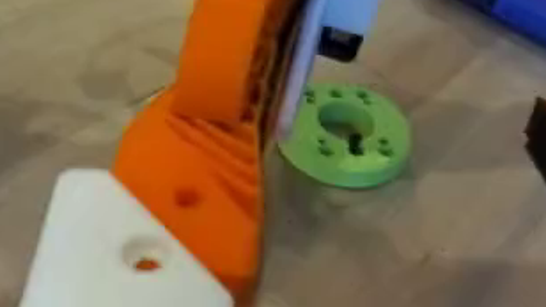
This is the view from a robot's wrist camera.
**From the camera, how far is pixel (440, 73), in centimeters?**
52.4 cm

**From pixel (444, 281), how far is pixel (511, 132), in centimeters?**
16.0 cm

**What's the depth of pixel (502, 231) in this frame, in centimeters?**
40.6 cm

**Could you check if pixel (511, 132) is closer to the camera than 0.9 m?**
yes

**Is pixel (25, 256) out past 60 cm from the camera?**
no

